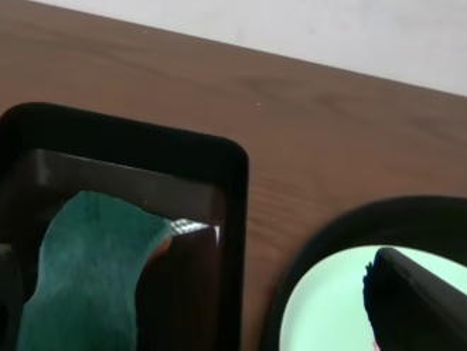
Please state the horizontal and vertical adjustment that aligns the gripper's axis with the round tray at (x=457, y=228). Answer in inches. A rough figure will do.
You'd move 8 in to the right and 7 in down.
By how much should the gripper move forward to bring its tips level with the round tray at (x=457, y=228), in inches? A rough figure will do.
Around 8 in to go.
